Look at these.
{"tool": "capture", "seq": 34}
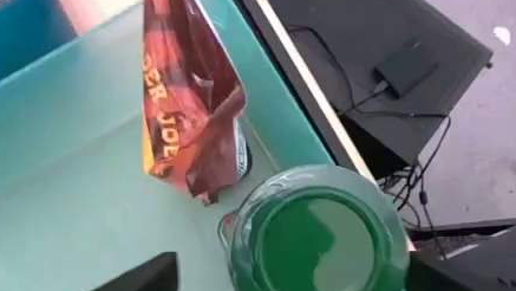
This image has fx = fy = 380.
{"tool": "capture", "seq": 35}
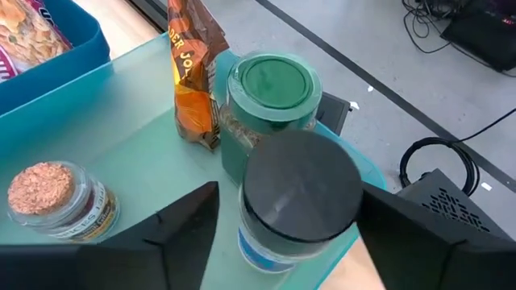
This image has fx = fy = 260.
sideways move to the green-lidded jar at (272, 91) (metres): left: 0.005
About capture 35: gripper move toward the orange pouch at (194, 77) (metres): left: 0.045, then up: 0.042, then forward: 0.045
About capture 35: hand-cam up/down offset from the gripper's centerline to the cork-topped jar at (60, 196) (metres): down: 0.014
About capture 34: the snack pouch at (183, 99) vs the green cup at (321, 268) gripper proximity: green cup
